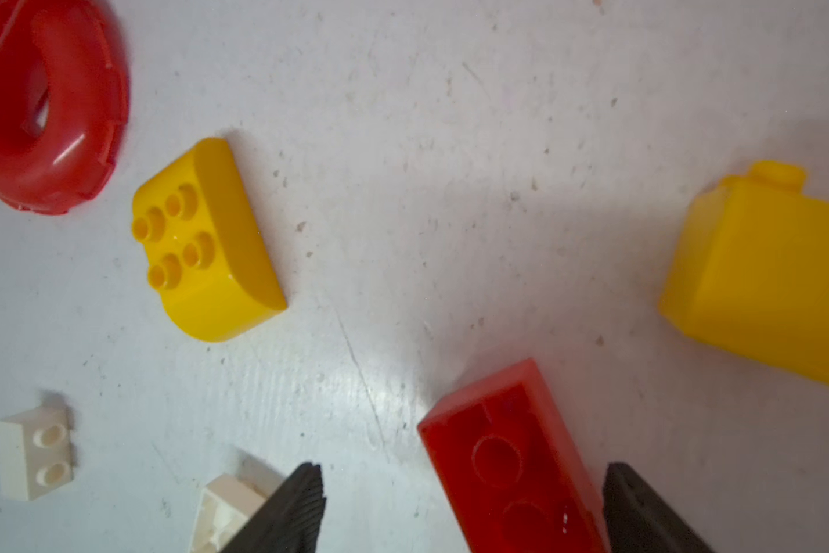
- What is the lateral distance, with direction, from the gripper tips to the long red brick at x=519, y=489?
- right by 14 mm
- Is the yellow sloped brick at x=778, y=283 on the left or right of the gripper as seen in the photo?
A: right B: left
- A
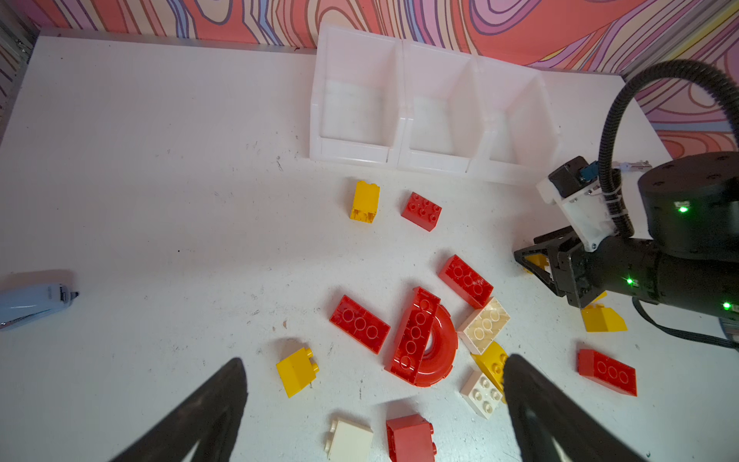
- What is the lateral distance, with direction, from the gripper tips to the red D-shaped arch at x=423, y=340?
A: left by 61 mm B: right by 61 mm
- B
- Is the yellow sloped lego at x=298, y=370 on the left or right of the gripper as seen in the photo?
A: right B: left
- B
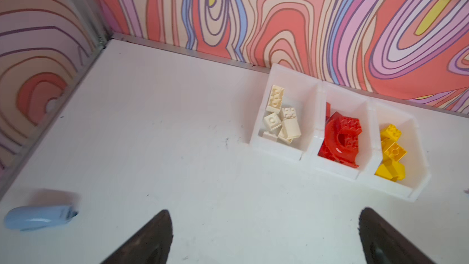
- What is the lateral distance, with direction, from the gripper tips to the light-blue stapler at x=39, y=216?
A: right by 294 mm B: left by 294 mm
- B
